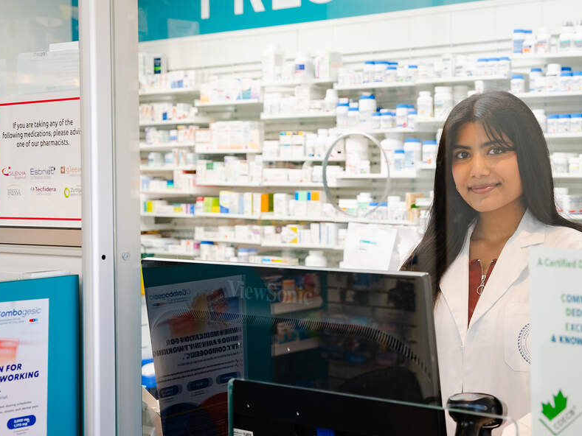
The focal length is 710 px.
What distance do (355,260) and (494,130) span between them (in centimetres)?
43

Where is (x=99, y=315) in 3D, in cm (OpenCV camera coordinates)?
(-41, 21, 157)

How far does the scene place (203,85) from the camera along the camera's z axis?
342cm

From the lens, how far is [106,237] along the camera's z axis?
5.16ft

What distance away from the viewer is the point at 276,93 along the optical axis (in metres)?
2.82

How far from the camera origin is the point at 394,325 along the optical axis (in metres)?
1.03

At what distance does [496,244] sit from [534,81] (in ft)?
1.76

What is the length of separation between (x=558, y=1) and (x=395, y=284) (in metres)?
0.96

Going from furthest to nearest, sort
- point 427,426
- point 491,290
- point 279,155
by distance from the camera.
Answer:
point 279,155 > point 491,290 > point 427,426

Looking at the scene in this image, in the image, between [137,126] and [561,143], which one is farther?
[137,126]

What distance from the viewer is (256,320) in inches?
46.2

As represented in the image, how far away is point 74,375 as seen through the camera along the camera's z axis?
1.59m

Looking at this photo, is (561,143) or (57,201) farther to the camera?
(57,201)

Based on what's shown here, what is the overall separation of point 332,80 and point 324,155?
0.74 metres

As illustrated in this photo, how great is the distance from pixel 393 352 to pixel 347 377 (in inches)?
3.5

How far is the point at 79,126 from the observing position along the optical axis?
1.63m

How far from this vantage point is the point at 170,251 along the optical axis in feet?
6.44

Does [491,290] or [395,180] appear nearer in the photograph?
[491,290]

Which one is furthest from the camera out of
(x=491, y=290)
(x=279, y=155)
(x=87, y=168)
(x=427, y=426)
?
(x=279, y=155)

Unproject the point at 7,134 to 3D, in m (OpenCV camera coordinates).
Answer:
(-0.68, -0.20, 1.78)

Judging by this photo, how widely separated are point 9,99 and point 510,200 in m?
1.23

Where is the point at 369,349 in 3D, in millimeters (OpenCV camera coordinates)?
(119, 198, 1061)

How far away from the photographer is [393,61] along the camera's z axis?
2.14 meters
